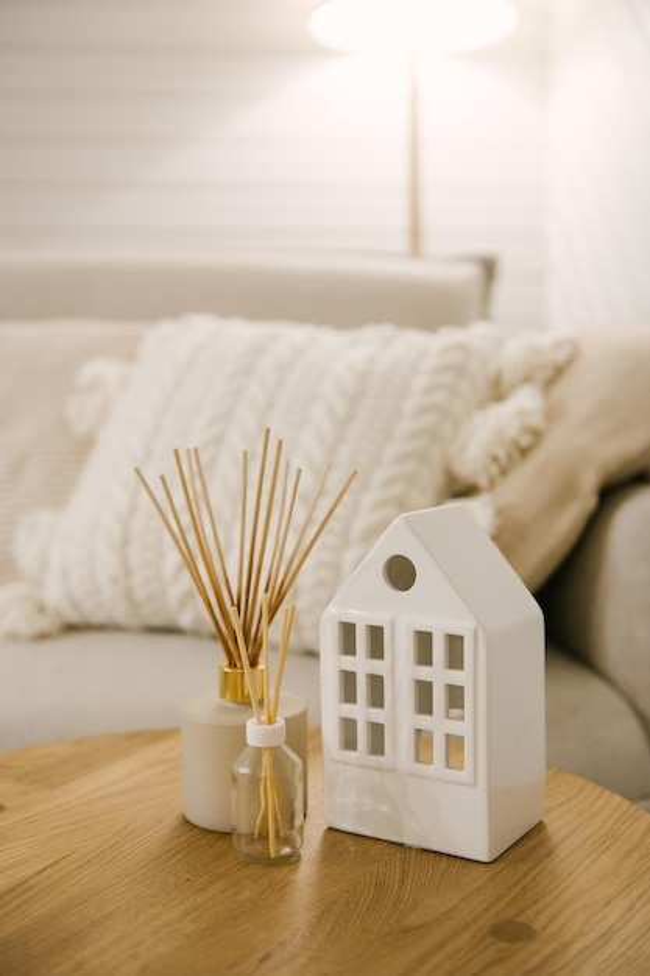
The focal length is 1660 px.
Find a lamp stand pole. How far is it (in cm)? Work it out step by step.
Position in the image: (413, 158)
Edge pixels: (413, 47), (415, 256)
Size in pixels = sqrt((415 - 413)^2 + (256 - 47)^2) = 209 px
Physical size: about 34.6 cm
Depth = focal length * physical size / size in pixels = 1660 * 34.6 / 209 = 274.8 cm
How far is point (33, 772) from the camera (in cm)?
119.7
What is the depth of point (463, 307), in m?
1.96
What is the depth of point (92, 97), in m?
3.12
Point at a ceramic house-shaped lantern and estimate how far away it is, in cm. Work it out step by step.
Position in the image: (434, 693)
Edge pixels: (430, 509), (437, 848)
Size in pixels = sqrt((437 - 430)^2 + (848 - 509)^2) = 339 px
Physical size: about 21.3 cm
Depth = focal length * physical size / size in pixels = 1660 * 21.3 / 339 = 104.3 cm
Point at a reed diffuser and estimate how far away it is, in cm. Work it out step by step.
Position in the image: (239, 605)
Edge pixels: (217, 830), (267, 427)
Size in pixels = sqrt((267 - 217)^2 + (830 - 427)^2) = 406 px
Physical size: about 26.2 cm
Depth = focal length * physical size / size in pixels = 1660 * 26.2 / 406 = 107.1 cm
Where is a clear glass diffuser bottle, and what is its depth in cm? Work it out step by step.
Position in the image: (267, 795)
Edge pixels: (264, 722), (268, 862)
Size in pixels = sqrt((268 - 264)^2 + (862 - 722)^2) = 140 px
Physical size: about 8.7 cm
Depth = focal length * physical size / size in pixels = 1660 * 8.7 / 140 = 103.2 cm
